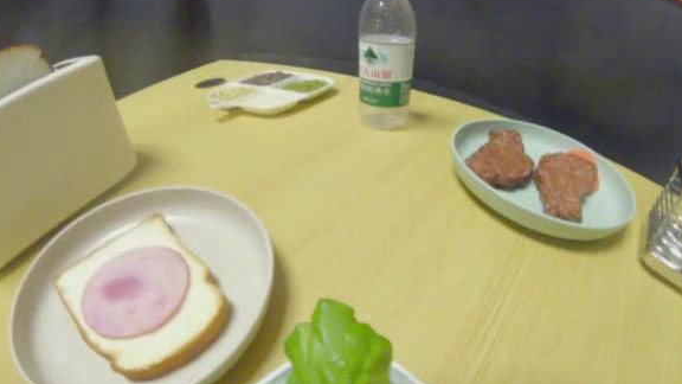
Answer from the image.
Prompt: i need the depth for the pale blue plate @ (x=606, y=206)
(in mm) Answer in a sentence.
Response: The pale blue plate @ (x=606, y=206) sits 350 millimeters from the camera.

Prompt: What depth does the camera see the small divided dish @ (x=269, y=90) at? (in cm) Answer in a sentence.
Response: From the viewpoint of this photo, the small divided dish @ (x=269, y=90) is 56.1 centimeters away.

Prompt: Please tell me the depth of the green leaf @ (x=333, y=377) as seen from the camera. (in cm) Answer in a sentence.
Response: The camera sees the green leaf @ (x=333, y=377) at a depth of 13.0 centimeters.

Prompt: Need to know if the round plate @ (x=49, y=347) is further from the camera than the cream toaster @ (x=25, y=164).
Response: No

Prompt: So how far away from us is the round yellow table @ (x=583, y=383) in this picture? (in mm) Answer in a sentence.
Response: The depth of the round yellow table @ (x=583, y=383) is 199 millimeters.

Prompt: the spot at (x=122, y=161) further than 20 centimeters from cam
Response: Yes

